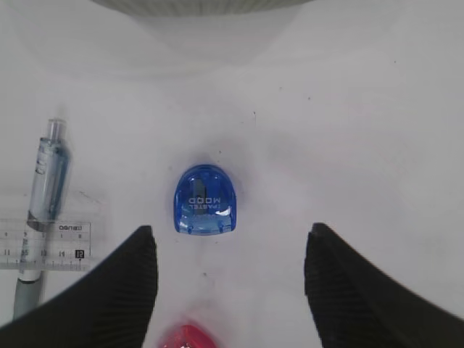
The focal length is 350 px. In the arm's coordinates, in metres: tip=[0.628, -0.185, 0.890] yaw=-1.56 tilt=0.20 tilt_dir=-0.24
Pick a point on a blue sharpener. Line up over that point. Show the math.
Blue sharpener: at (206, 201)
Where the gripper would land: (219, 169)
Offset right in the picture: about -0.008 m
Offset up in the picture: about -0.016 m
Picture right, in the arm's axes = (cos(yaw), sin(yaw)) = (cos(-1.56), sin(-1.56)) = (0.011, -1.000)
Picture up, in the arm's axes = (-sin(yaw), cos(yaw)) = (1.000, 0.011)
Move = offset right * picture right + offset up * picture up = -0.008 * (0.011, -1.000) + (-0.016) * (1.000, 0.011) = (-0.016, 0.008) m
New position = tip + move = (0.628, -0.185) + (-0.016, 0.008) = (0.612, -0.177) m
Length of the move = sqrt((-0.016)^2 + 0.008^2) = 0.018 m
Lined up before the move (within 0.02 m)? 0.018 < 0.02, so yes
